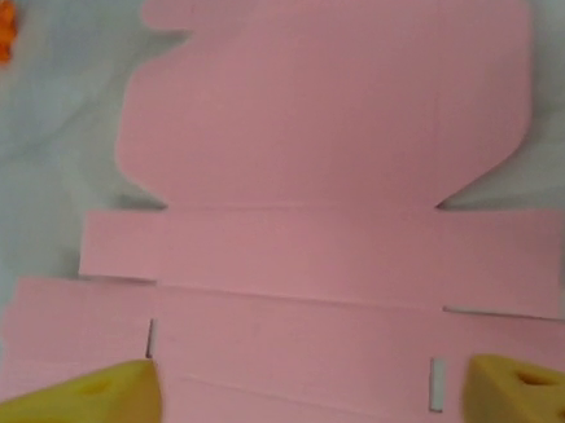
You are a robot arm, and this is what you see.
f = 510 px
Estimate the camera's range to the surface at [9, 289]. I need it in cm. About 33.4 centimeters.
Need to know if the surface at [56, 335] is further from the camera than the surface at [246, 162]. Yes.
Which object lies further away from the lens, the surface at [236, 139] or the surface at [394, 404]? The surface at [236, 139].
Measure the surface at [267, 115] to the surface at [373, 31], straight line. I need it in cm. About 6.5 centimeters.
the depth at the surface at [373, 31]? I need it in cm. About 22.9 centimeters.
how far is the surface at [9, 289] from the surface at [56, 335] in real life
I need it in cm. About 5.8 centimeters.
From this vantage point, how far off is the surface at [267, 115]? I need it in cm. About 25.2 centimeters.
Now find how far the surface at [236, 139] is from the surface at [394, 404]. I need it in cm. About 14.4 centimeters.
